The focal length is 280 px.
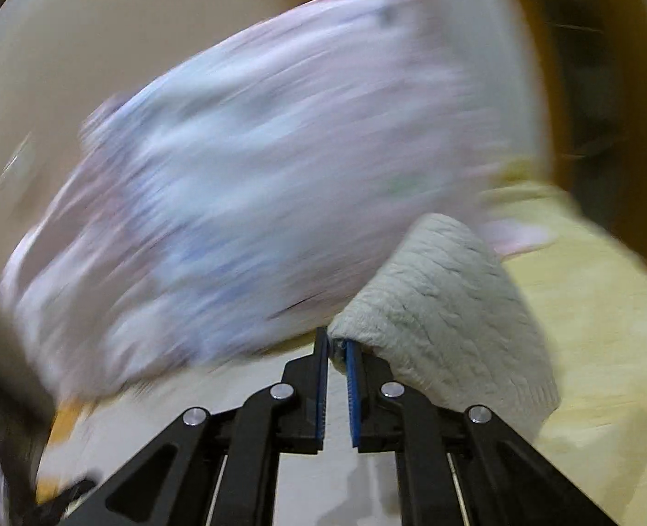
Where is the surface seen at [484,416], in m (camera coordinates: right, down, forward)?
(0.042, 0.041, 0.058)

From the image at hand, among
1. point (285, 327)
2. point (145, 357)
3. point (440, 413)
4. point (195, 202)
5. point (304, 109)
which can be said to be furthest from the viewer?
point (145, 357)

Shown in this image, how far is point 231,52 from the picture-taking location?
21.9 cm

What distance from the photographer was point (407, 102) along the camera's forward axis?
0.697 feet

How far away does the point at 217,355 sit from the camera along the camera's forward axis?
308 millimetres

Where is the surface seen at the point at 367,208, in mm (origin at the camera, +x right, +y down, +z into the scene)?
(36, -45, 232)

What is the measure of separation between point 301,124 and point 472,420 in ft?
0.77

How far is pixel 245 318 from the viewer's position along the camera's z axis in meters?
0.28

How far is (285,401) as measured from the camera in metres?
0.07

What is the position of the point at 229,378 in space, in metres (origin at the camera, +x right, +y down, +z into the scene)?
(-0.114, 0.137, 0.306)

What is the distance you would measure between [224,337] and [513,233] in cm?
36.2

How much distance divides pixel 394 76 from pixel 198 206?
0.22 m

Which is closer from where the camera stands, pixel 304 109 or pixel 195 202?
pixel 304 109

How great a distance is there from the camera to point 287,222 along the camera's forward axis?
9.46 inches

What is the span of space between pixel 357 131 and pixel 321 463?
0.28 metres

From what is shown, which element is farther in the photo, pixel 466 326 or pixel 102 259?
pixel 102 259

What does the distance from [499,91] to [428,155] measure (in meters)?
0.24

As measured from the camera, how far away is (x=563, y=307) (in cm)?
19.7

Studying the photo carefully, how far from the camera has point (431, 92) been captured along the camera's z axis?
0.21 metres

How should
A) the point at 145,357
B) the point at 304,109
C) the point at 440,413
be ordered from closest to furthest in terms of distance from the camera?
the point at 440,413 → the point at 304,109 → the point at 145,357

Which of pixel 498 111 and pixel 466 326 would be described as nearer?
pixel 466 326

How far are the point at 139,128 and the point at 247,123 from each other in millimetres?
163

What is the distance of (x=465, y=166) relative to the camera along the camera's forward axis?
23.4 centimetres
